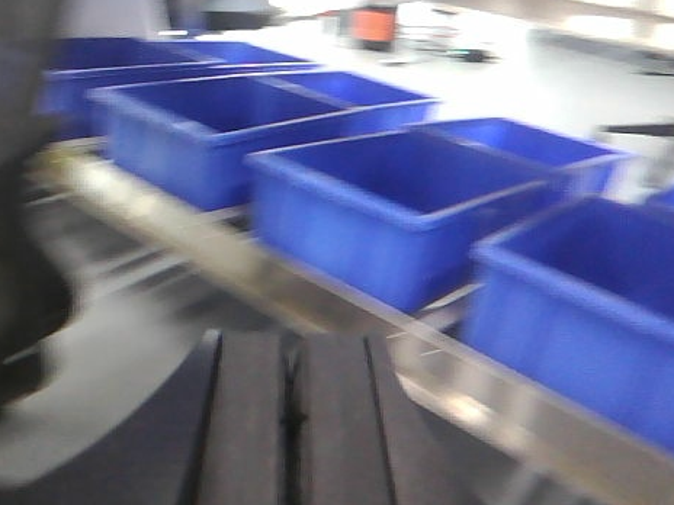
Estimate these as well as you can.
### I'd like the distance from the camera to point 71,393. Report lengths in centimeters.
125.3

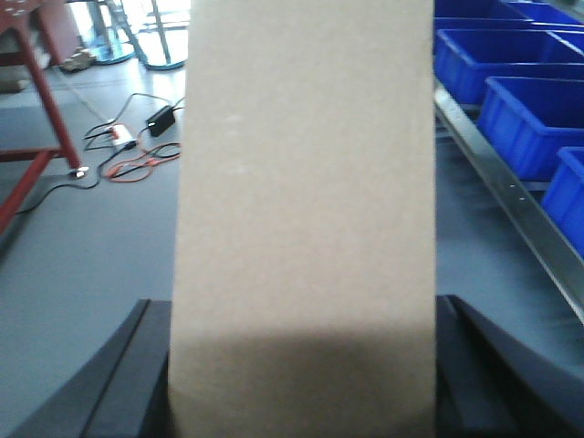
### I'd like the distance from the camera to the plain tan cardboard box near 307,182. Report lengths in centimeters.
8.2

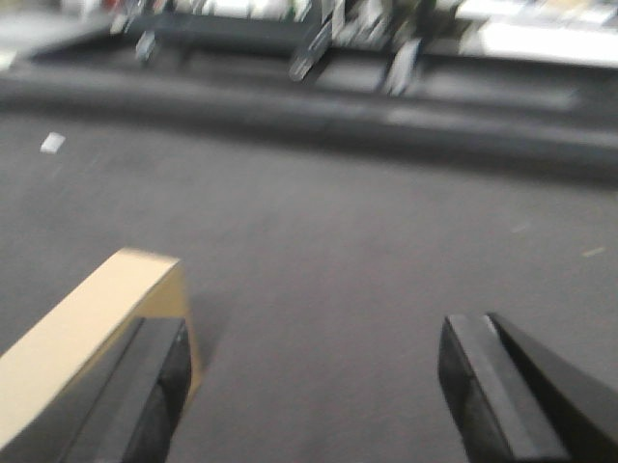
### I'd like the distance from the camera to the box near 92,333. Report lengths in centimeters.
32.3

